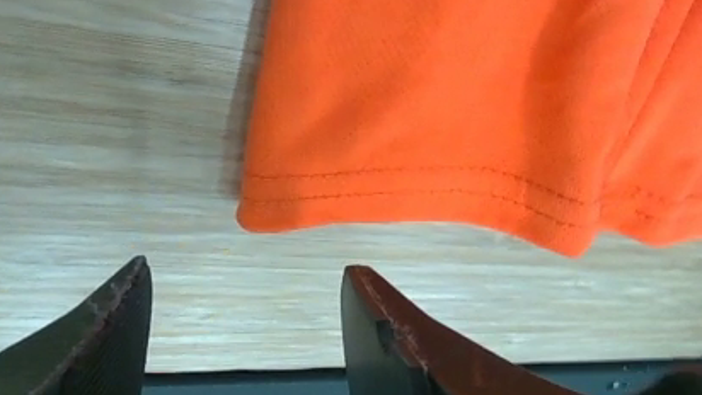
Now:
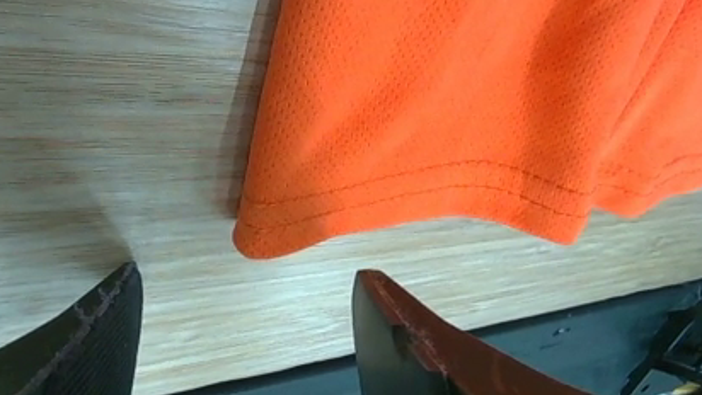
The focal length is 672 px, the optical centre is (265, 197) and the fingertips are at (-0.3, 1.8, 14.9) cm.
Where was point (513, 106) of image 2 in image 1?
[513, 115]
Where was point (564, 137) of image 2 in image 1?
[562, 144]
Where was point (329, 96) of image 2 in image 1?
[317, 84]
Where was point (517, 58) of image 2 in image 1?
[513, 68]
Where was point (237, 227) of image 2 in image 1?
[241, 203]
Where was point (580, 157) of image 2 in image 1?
[577, 164]
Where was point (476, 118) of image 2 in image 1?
[474, 123]
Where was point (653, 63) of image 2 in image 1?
[658, 79]
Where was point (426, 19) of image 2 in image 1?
[409, 20]
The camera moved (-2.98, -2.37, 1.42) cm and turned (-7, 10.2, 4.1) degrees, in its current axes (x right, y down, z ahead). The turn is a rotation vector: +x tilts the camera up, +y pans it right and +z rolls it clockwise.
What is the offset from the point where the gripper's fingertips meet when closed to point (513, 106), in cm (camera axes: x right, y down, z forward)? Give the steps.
In image 1: (513, 115)
Lens distortion: small
Corrected for the turn = (513, 115) rotated by (7, -10.2, -4.1) degrees = (379, 23)
Shift in x = 379 - 513 = -134 px
Pixels from centre = 379 - 265 = 114 px
Depth = (focal length × move right - pixels from centre × move ahead) / shift = (672 × (-2.98) - 114 × 1.42) / (-134) = (-2002.56 - 161.88) / (-134) = -2164.44 / (-134) = 16.2 cm
Right of the camera = (x - centre x) × depth / focal length = (513 - 265) × 16.2 / 672 = 6.0 cm
Down from the camera = (y - centre y) × depth / focal length = (106 - 197) × 16.2 / 672 = -2.2 cm
From the fingertips = (right, down, depth) - fingertips = (6.0, -2.2, 16.2) - (-0.3, 1.8, 14.9) = (6.3, -4.0, 1.3) cm
Between the fingers? no
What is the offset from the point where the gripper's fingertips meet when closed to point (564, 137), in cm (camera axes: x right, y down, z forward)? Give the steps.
In image 1: (562, 144)
Lens distortion: small
Corrected for the turn = (562, 144) rotated by (7, -10.2, -4.1) degrees = (425, 49)
Shift in x = 425 - 564 = -139 px
Pixels from centre = 425 - 265 = 160 px
Depth = (focal length × move right - pixels from centre × move ahead) / shift = (672 × (-2.98) - 160 × 1.42) / (-139) = (-2002.56 - 227.2) / (-139) = -2229.76 / (-139) = 16.0 cm
Right of the camera = (x - centre x) × depth / focal length = (564 - 265) × 16.0 / 672 = 7.1 cm
Down from the camera = (y - centre y) × depth / focal length = (137 - 197) × 16.0 / 672 = -1.4 cm
From the fingertips = (right, down, depth) - fingertips = (7.1, -1.4, 16.0) - (-0.3, 1.8, 14.9) = (7.4, -3.2, 1.1) cm
Between the fingers? no
